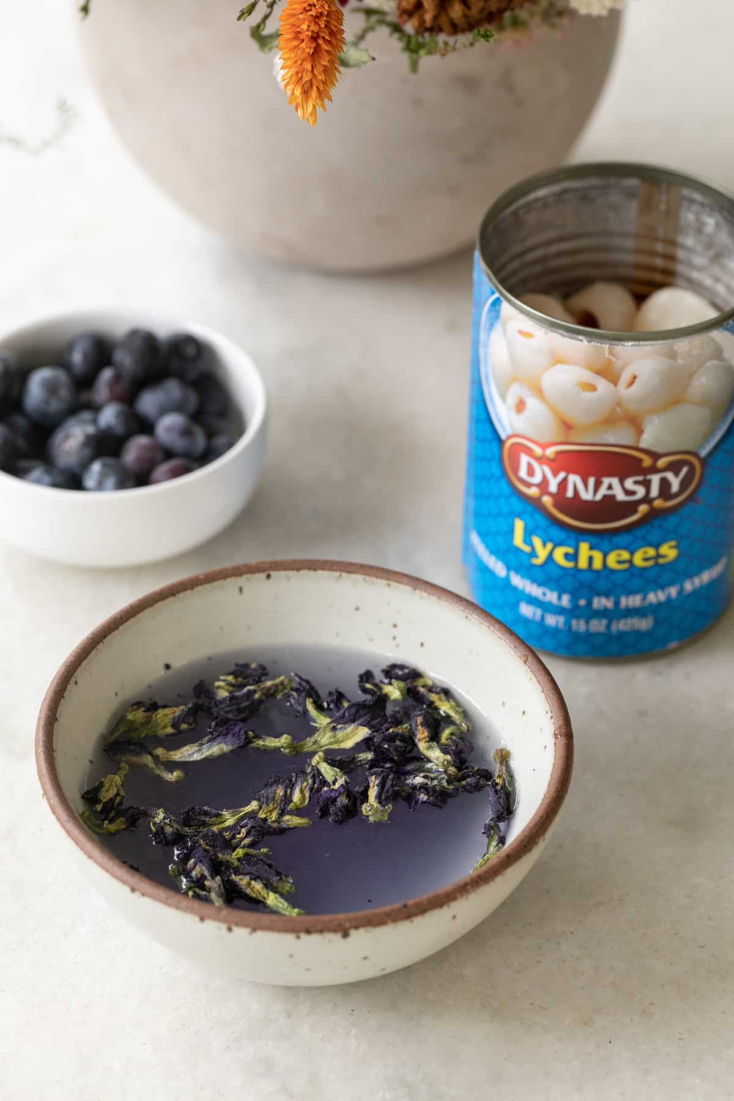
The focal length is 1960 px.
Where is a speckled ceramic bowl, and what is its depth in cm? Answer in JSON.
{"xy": [301, 623], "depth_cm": 52.5}
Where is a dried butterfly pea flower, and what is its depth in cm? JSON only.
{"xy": [316, 740], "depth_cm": 50.1}
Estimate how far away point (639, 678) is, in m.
0.554
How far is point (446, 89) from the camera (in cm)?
60.4
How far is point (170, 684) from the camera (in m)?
0.515
